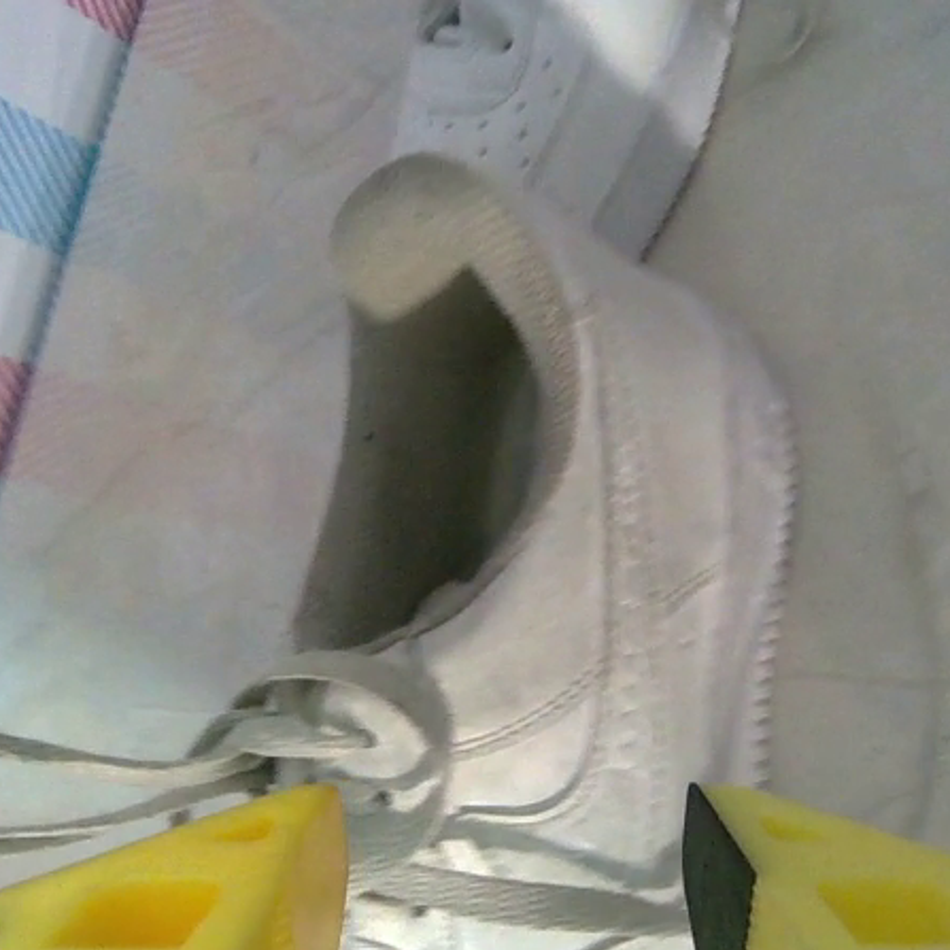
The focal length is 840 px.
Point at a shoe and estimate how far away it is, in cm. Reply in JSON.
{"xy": [581, 100], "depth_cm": 22.1}
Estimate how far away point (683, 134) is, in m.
0.243
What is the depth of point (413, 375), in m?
0.188
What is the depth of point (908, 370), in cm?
19.9
